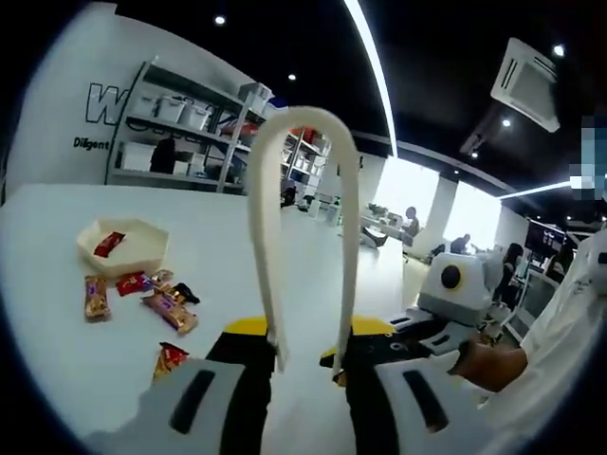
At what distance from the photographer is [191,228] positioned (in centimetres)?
49.5

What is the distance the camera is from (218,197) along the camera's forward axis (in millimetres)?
1063

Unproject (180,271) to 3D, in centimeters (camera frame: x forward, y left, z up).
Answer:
(30.0, 22.7, -7.8)

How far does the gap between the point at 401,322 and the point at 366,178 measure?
549.3cm

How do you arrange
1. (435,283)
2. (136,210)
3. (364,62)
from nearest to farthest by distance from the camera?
(435,283) → (136,210) → (364,62)

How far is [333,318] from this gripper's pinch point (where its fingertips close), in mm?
234

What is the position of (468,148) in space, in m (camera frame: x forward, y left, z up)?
(3.056, -3.487, 1.736)

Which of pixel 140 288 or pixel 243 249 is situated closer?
pixel 140 288

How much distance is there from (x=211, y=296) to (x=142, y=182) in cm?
237.5

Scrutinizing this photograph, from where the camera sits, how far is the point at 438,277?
159 mm

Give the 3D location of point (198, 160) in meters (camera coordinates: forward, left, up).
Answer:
(2.187, 1.394, 0.862)

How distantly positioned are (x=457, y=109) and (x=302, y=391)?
12.415ft

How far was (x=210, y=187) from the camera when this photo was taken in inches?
96.80

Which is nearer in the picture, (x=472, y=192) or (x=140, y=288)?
(x=140, y=288)

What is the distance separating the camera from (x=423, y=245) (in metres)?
4.594

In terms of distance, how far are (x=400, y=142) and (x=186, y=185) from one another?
14.624 ft

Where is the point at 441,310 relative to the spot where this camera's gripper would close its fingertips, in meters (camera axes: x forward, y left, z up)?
(0.022, -0.128, -0.027)

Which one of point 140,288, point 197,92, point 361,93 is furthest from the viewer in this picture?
point 361,93

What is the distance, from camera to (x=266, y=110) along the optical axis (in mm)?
2538

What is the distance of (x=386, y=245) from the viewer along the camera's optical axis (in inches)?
47.64

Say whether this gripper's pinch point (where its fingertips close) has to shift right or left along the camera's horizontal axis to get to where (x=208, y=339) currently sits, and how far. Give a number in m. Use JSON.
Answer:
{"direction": "left", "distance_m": 0.117}

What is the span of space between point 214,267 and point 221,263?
0.029 m

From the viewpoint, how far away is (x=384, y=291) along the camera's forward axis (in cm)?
49.6

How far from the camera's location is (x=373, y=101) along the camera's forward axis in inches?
124.84

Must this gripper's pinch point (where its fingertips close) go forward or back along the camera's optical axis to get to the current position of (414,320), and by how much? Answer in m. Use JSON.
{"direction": "forward", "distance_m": 0.029}

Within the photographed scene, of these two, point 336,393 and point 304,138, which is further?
point 304,138

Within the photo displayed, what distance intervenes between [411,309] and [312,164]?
435.0 cm
